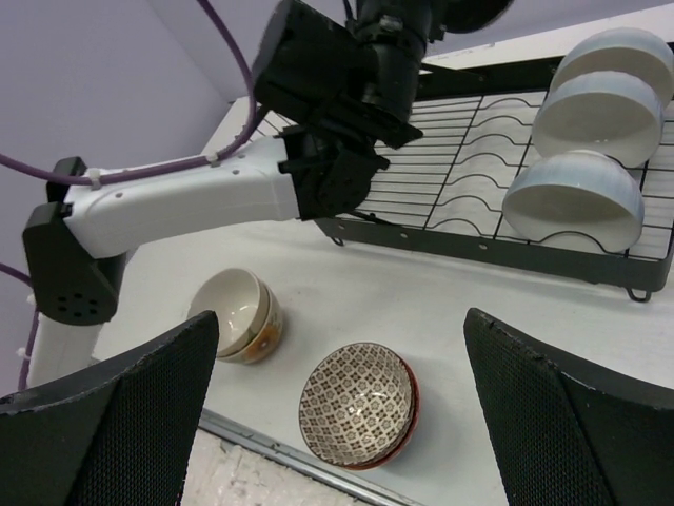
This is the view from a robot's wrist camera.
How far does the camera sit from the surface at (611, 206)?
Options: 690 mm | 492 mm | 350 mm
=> 350 mm
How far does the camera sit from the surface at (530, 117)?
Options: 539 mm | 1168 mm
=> 539 mm
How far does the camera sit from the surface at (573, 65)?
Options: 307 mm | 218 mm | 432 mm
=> 432 mm
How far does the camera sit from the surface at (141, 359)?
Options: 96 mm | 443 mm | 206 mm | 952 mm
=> 96 mm
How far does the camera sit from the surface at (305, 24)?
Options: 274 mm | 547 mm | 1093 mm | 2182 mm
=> 274 mm
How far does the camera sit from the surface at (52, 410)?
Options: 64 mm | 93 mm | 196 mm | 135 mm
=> 64 mm
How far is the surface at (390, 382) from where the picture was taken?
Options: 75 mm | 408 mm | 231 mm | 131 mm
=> 408 mm
